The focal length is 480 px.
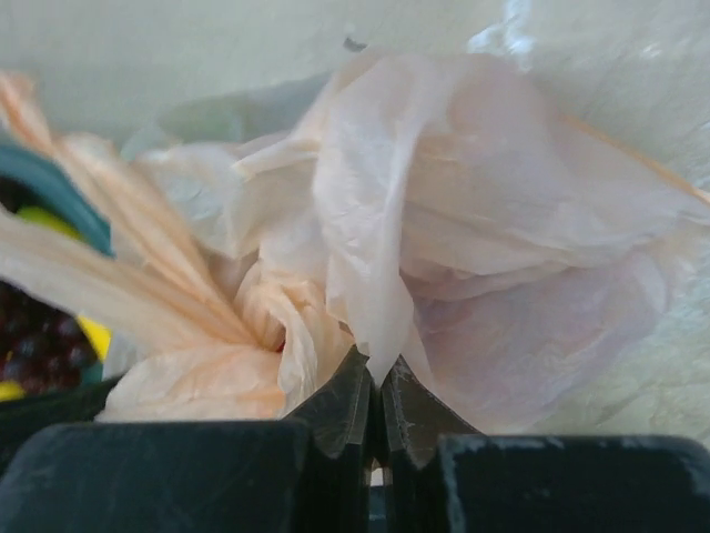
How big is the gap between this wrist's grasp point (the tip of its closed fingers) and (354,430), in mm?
68

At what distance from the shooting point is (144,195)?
0.168 metres

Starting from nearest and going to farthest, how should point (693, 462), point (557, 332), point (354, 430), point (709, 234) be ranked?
point (693, 462), point (354, 430), point (557, 332), point (709, 234)

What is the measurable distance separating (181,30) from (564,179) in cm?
24.0

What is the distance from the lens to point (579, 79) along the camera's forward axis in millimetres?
228

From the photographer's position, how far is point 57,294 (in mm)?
163

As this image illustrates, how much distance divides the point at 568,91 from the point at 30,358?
0.381 meters

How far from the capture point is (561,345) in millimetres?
207

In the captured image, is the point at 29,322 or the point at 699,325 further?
the point at 29,322

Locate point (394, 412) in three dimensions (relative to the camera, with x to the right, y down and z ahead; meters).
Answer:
(0.007, 0.027, 0.087)

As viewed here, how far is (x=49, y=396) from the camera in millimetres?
168

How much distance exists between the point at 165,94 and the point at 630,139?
0.269 metres

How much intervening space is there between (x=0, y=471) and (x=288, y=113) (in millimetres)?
213

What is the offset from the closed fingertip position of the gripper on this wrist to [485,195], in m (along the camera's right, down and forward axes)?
(0.038, -0.053, 0.017)

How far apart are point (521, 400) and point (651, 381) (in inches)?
4.28

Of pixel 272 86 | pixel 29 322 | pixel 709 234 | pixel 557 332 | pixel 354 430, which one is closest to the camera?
pixel 354 430

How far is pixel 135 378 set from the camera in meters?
0.169

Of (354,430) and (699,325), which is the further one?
(699,325)

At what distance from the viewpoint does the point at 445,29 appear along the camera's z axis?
24.1cm

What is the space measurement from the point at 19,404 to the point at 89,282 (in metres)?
0.044

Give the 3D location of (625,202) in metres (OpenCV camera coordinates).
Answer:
(0.100, -0.024, 0.172)

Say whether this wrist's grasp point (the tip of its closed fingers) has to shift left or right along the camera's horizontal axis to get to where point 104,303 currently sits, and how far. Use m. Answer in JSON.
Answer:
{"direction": "left", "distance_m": 0.091}

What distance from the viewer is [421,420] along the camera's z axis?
0.084 m

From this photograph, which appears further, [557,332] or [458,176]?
[557,332]

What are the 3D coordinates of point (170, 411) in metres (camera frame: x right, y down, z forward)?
(-0.060, 0.047, 0.160)

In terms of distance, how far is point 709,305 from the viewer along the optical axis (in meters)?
0.241

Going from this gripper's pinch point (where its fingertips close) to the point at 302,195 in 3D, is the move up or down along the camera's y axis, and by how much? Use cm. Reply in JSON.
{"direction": "up", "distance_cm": 5.2}
